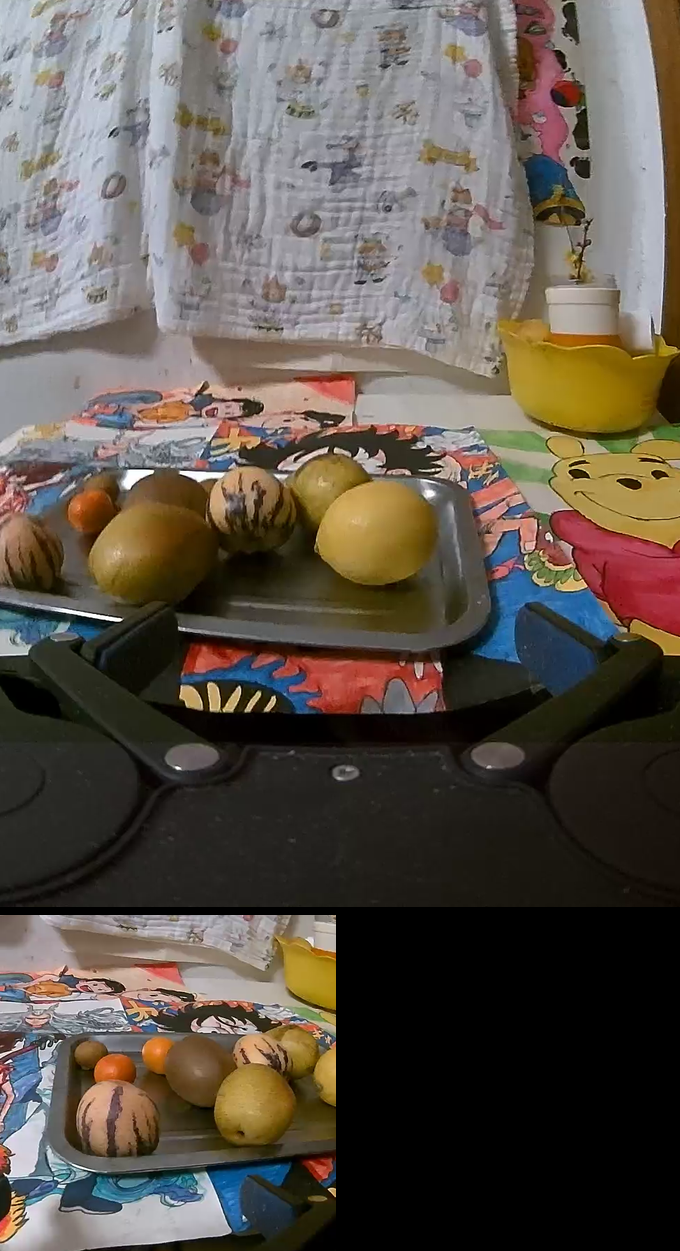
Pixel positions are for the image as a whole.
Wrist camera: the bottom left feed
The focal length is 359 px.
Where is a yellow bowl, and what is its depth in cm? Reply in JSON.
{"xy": [327, 985], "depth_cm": 50.3}
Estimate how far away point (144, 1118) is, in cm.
20.4
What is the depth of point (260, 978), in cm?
65.8
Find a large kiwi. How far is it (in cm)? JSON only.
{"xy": [196, 1070], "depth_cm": 25.9}
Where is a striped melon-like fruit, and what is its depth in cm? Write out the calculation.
Location: (117, 1119)
Opposite edges: (76, 1118), (158, 1118)
Span in the image = 158 - 76 = 82 px
True span: about 4.9 cm
Depth = focal length * true span / span in the image = 359 * 4.9 / 82 = 21.5 cm
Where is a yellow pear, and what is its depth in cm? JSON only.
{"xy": [254, 1104], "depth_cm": 20.5}
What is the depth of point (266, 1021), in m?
0.467
